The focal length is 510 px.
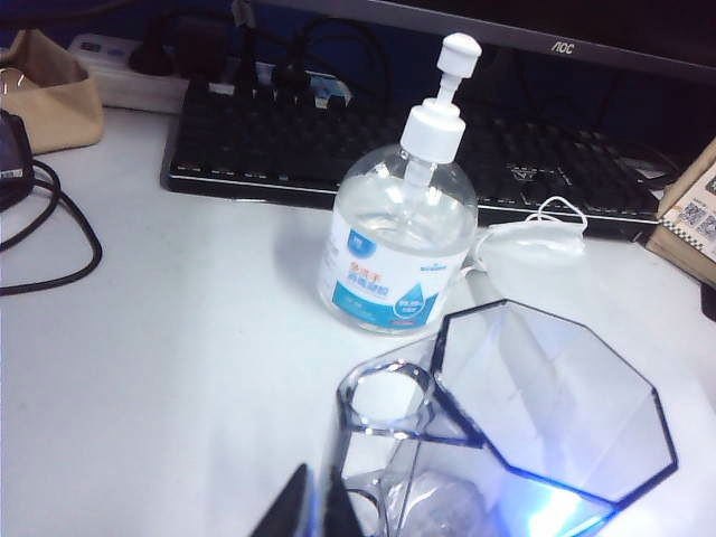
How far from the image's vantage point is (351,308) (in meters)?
0.30

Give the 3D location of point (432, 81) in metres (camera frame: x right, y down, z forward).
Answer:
(0.075, -0.219, 0.590)

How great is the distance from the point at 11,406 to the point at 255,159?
0.754 feet

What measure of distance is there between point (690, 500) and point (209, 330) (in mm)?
275

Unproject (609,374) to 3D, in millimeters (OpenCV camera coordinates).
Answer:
(87, 37, 183)

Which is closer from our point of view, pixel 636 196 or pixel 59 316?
pixel 59 316

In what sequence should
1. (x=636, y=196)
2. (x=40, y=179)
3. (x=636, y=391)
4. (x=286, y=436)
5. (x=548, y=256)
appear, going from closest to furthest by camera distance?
(x=636, y=391) < (x=286, y=436) < (x=40, y=179) < (x=548, y=256) < (x=636, y=196)

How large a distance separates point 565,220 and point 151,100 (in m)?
0.39

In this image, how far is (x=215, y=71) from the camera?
468 mm

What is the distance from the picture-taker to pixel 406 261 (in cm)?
27.8

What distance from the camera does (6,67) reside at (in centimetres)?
42.2

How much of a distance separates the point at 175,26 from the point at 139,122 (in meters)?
0.09

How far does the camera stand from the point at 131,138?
16.82 inches

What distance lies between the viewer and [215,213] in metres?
0.37

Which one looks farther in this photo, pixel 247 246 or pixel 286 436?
pixel 247 246

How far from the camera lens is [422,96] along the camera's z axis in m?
0.60

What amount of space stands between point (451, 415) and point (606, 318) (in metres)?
0.29

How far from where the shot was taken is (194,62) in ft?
1.51

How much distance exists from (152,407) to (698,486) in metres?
0.29

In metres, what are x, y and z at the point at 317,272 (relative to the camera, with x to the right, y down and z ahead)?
(-0.035, 0.002, 0.348)

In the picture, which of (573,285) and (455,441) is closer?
(455,441)

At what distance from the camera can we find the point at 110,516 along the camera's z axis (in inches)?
7.79

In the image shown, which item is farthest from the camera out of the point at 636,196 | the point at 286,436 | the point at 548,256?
the point at 636,196
